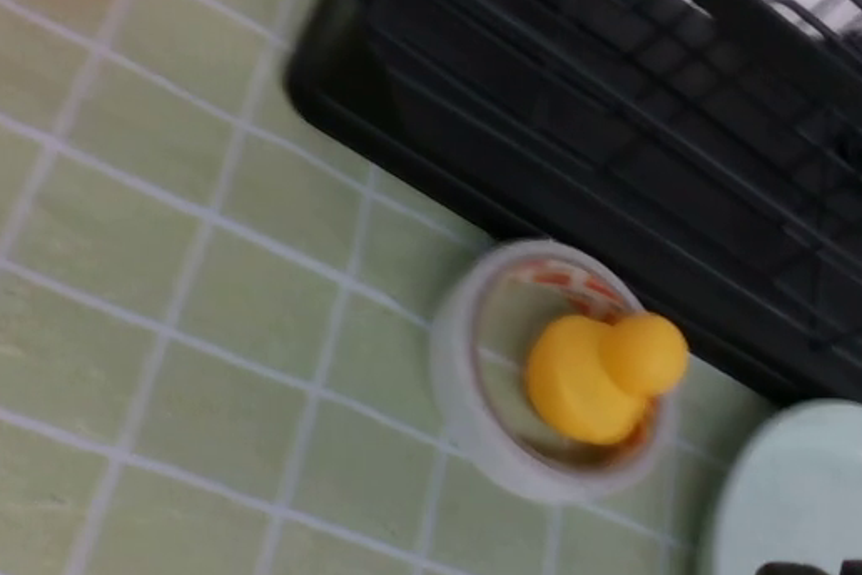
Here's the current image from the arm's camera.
Which is closer: the duck at (597, 373), the plate at (834, 485)? the duck
Can you estimate how wide the duck at (597, 373) actually is? approximately 5 cm
